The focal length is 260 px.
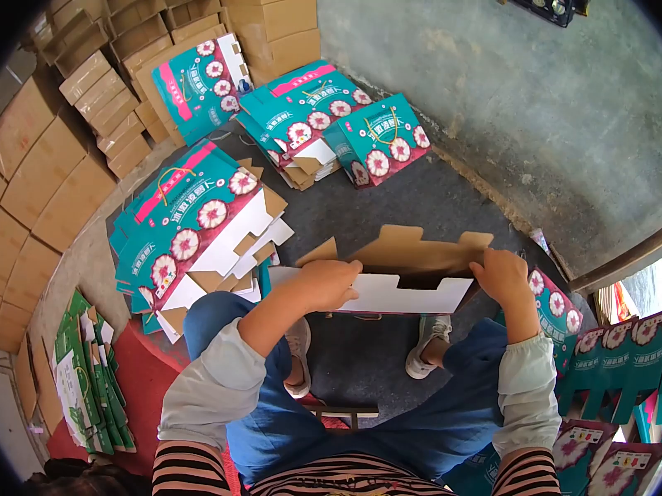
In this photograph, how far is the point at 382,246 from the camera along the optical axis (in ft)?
1.274

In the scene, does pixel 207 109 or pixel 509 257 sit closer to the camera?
pixel 509 257

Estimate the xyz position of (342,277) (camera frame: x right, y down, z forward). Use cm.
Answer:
(1.5, 3.9, 33.3)

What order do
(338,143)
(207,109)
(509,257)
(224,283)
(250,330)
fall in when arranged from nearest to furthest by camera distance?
1. (250,330)
2. (509,257)
3. (224,283)
4. (338,143)
5. (207,109)

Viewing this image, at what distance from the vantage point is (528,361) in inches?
8.90

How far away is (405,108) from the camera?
0.831m

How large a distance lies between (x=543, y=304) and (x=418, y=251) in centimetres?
61.2

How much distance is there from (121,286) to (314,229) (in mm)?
701

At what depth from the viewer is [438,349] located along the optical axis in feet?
1.991

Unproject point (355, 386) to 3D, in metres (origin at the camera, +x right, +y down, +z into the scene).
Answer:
(0.068, 0.401, 0.661)

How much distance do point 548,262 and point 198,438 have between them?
3.846 ft

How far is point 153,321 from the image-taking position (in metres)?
0.626

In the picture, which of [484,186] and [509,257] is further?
[484,186]

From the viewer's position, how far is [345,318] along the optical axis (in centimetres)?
74.3

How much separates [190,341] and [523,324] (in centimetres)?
44.3

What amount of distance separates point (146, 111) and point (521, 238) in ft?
5.906

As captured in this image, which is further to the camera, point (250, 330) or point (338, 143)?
point (338, 143)

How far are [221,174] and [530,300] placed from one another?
0.802 metres

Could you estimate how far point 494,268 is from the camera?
31.1cm

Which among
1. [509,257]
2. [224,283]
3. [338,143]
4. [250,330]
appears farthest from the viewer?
[338,143]

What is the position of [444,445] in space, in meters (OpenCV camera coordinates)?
(0.186, 0.326, 0.296)

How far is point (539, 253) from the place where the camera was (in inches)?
31.05

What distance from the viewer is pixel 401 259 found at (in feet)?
1.310
